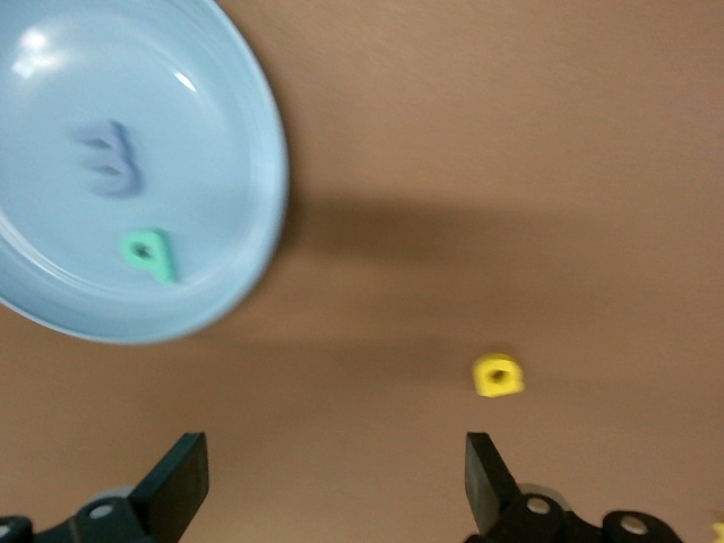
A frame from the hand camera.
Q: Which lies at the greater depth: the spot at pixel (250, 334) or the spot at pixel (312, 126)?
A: Farther: the spot at pixel (250, 334)
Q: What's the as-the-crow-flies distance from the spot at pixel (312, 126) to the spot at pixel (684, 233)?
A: Straight line: 20.9 centimeters.
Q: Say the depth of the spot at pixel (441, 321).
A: Depth: 26.1 centimeters.
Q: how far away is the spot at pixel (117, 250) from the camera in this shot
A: Estimated at 24.7 centimeters.
